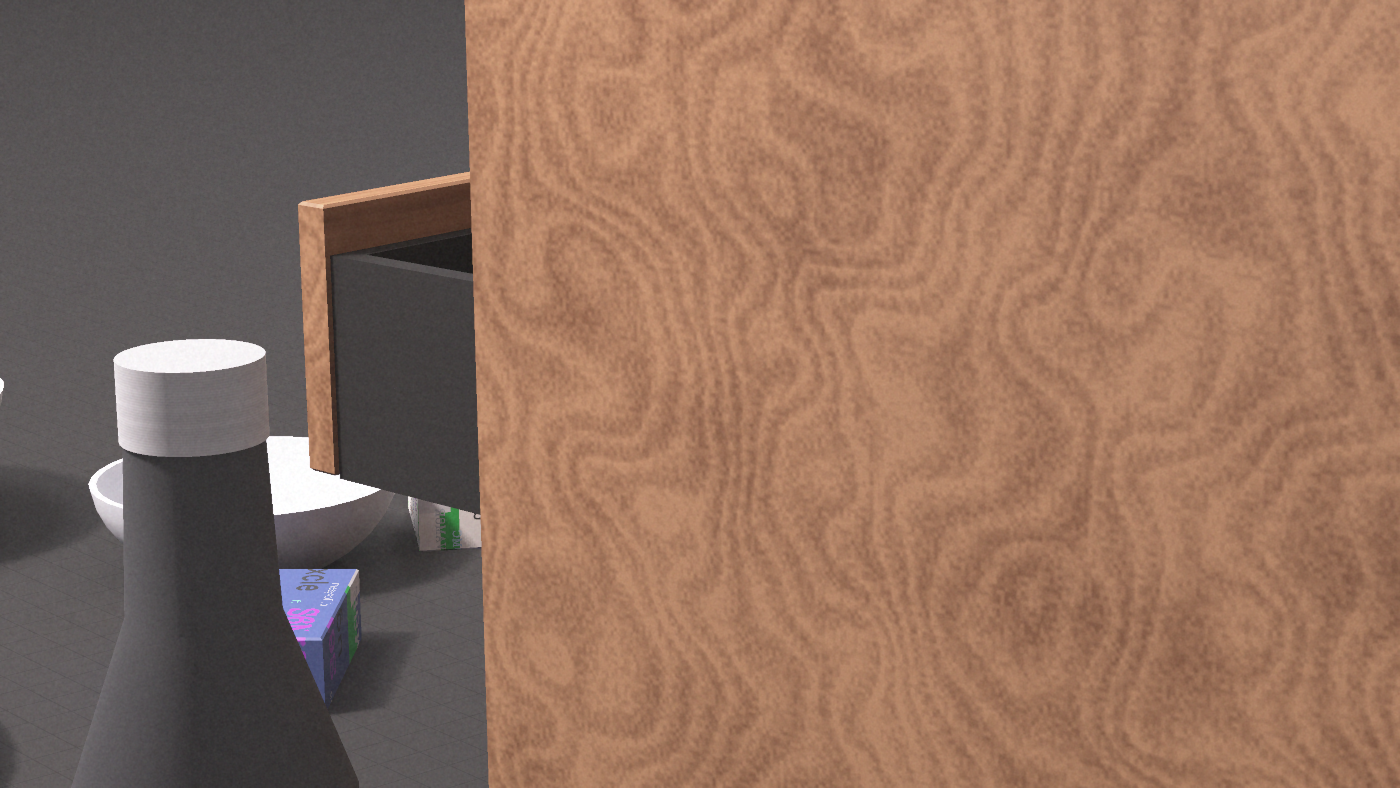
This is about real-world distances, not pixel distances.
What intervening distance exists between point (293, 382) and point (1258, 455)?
953 millimetres

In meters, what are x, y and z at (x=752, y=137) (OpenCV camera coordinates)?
(0.014, -0.066, 0.754)

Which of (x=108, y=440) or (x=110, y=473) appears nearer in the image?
(x=110, y=473)

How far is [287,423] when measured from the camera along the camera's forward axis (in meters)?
1.470

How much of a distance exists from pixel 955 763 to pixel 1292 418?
0.142 metres

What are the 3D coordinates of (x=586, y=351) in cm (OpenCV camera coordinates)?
(-3.1, -1.2, 81.0)

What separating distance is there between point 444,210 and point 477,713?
20.6 cm

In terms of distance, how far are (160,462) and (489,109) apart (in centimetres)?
26.5

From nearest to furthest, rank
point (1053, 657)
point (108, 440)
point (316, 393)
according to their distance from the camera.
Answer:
point (1053, 657)
point (316, 393)
point (108, 440)

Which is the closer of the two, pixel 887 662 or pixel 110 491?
pixel 887 662

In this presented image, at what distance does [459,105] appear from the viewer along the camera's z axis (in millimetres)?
2569

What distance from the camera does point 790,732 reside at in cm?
78.4

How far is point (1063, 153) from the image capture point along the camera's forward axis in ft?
2.261

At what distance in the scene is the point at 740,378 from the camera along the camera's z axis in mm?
773

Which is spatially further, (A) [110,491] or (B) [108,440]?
(B) [108,440]

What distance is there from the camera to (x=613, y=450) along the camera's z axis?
31.90 inches

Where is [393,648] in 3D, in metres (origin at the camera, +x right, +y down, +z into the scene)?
(-0.118, 0.098, 1.125)

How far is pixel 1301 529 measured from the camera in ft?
2.179

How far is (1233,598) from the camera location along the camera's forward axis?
680mm

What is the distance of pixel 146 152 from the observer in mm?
2331

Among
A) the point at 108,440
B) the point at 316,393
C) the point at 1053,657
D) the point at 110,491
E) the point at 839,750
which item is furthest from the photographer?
the point at 108,440

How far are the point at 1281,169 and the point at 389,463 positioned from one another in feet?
1.153

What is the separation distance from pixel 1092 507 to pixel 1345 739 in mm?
82
